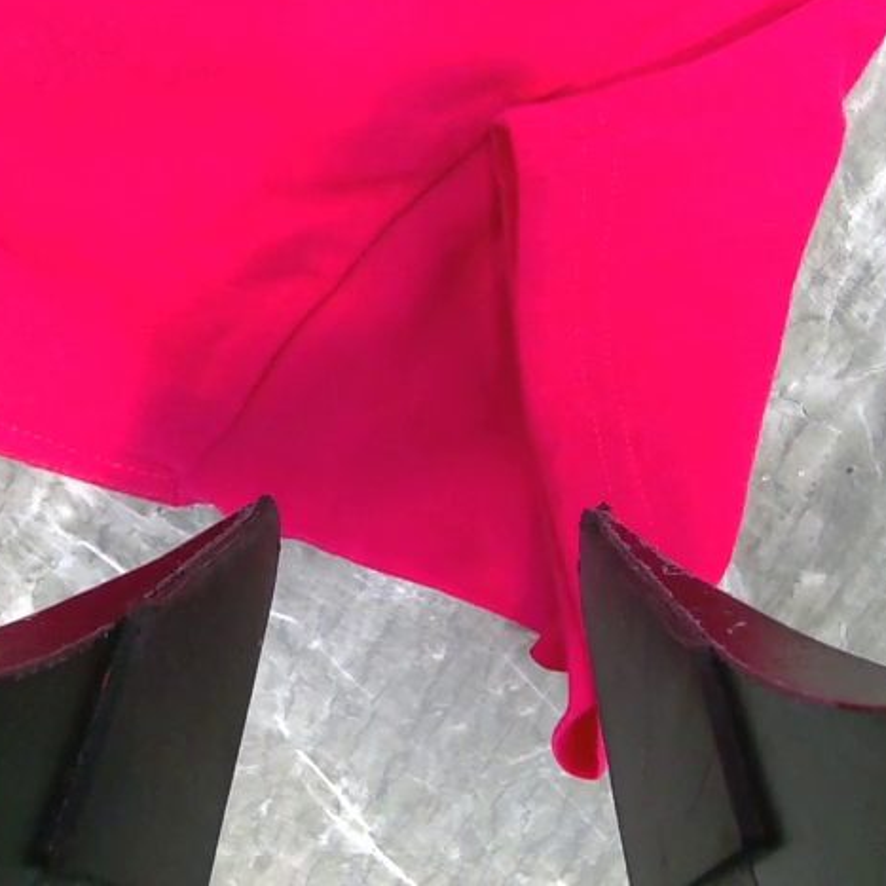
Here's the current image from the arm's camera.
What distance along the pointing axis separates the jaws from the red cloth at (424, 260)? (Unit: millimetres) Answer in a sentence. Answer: Along the gripper's pointing direction, the red cloth at (424, 260) lies ahead of the fingertips by 56 mm.
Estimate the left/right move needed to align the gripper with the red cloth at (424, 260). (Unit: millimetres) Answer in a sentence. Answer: I need to move sideways to line up with the red cloth at (424, 260), and the move is 2 mm to the left.
